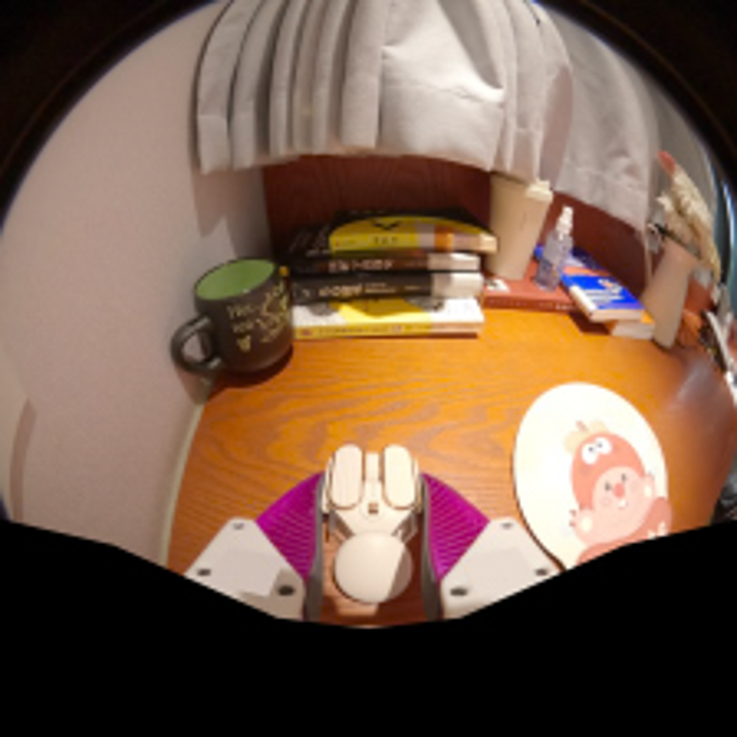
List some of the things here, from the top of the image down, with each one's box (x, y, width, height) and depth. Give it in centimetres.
- beige cup: [484, 174, 69, 106], 29.3 cm
- clear spray bottle: [536, 207, 36, 83], 31.3 cm
- book: [283, 211, 214, 52], 31.9 cm
- book: [559, 247, 86, 75], 33.7 cm
- book: [283, 250, 197, 26], 30.6 cm
- black mug: [171, 260, 122, 115], 21.6 cm
- book: [480, 260, 99, 53], 34.7 cm
- book: [290, 273, 194, 33], 31.0 cm
- book: [293, 296, 191, 43], 30.6 cm

